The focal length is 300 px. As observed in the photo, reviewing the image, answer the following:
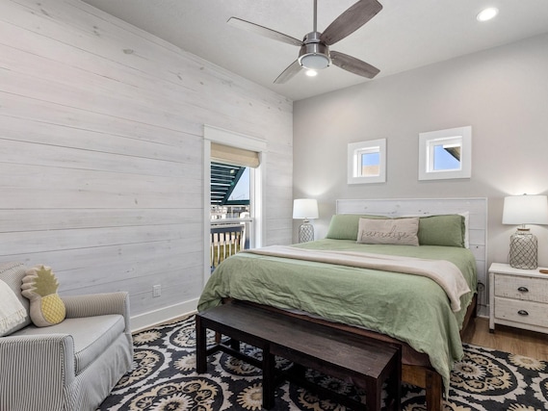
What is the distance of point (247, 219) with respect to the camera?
13.9 ft

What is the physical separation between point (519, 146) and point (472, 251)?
1.17m

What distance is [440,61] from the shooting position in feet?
11.8

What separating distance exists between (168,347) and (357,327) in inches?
61.5

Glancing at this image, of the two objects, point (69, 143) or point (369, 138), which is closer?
point (69, 143)

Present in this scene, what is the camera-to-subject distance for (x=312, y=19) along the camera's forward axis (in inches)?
108

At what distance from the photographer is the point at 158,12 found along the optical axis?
2.61 m

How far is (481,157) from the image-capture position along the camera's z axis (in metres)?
3.39

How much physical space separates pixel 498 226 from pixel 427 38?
2.09m

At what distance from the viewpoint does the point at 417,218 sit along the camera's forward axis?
3350mm

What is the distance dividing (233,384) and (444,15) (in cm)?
345

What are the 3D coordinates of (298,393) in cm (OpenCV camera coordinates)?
(15, 117, 188)

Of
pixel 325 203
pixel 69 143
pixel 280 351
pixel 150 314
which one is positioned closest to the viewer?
pixel 280 351

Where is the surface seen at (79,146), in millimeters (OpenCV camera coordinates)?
(-1597, -481, 2409)

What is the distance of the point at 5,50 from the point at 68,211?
120cm

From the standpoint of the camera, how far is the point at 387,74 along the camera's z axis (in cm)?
393

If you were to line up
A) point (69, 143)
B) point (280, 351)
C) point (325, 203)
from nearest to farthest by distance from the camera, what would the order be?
1. point (280, 351)
2. point (69, 143)
3. point (325, 203)

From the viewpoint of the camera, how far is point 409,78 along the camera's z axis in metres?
3.83

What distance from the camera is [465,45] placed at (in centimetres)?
327

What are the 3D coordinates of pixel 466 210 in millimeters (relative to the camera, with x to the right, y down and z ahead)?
(2144, 54, 3456)

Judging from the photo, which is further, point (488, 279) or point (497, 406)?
point (488, 279)

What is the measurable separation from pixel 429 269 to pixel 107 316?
2.12m

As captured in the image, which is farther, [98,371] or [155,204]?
[155,204]
